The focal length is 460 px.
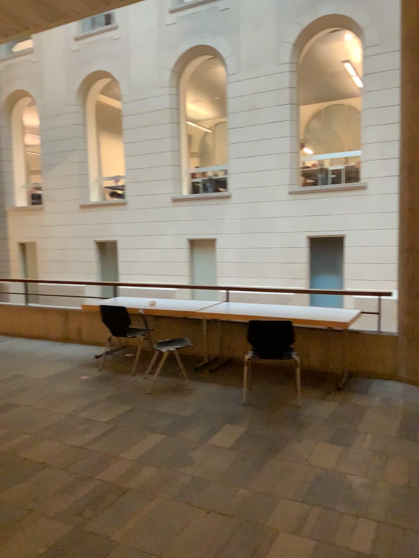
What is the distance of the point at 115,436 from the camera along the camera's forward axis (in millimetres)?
3695

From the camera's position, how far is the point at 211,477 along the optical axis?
3039mm

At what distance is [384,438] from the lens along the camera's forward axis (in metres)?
3.57

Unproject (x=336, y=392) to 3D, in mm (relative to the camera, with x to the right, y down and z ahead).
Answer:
(1244, 1139, 4586)

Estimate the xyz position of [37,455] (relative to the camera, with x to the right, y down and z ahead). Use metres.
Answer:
(-1.26, 1.30, 3.38)

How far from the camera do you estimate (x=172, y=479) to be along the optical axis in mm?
3021

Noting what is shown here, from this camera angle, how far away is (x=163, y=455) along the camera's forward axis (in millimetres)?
3355

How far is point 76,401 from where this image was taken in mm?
4492

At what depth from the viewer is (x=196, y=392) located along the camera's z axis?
4.72 metres

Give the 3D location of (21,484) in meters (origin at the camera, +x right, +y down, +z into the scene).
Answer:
(-1.22, 1.34, 3.00)

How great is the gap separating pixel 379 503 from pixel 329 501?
29 centimetres

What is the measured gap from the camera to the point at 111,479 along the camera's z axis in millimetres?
3029

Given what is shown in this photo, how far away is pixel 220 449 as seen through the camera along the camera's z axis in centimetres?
344

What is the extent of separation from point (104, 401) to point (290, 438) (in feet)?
6.14
